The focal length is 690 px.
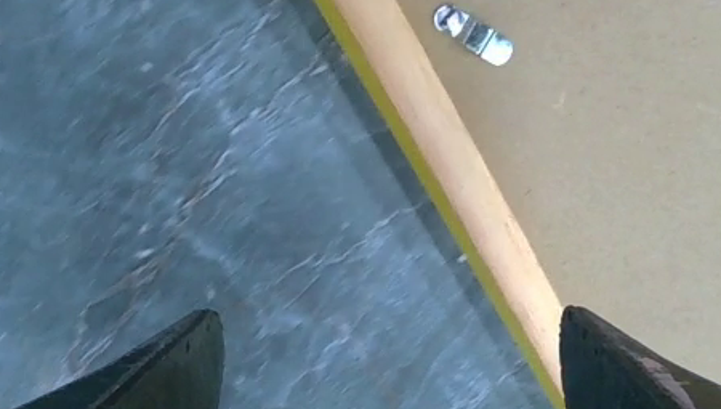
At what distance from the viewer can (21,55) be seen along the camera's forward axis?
18.2 cm

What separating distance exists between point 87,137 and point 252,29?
53mm

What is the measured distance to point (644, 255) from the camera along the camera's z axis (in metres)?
0.230

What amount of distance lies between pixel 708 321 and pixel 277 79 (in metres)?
0.173

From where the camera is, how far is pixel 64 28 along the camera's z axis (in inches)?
7.23

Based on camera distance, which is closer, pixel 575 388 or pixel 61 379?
pixel 575 388

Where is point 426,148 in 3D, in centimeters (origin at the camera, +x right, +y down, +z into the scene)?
(2.0, -1.6, 20.6)

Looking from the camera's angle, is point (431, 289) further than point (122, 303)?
Yes

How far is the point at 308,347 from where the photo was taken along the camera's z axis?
21.4 cm

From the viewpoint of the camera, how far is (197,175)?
0.648 feet

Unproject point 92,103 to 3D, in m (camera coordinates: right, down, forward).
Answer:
(-0.071, -0.026, 0.188)

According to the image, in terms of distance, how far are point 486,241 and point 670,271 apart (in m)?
0.071

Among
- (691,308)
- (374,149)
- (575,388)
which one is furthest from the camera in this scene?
(691,308)

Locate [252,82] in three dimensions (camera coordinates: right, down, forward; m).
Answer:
(-0.030, -0.034, 0.197)

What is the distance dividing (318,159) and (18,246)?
8.4 cm

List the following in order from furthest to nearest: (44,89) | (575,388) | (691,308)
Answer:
1. (691,308)
2. (44,89)
3. (575,388)

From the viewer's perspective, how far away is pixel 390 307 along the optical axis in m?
0.218

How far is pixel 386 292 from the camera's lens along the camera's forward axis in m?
0.217

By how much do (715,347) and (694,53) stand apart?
0.107 metres

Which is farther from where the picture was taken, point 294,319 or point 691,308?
point 691,308

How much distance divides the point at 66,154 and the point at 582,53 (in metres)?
0.151

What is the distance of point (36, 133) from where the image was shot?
0.611 ft

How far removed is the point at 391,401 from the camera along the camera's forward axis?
0.734 ft
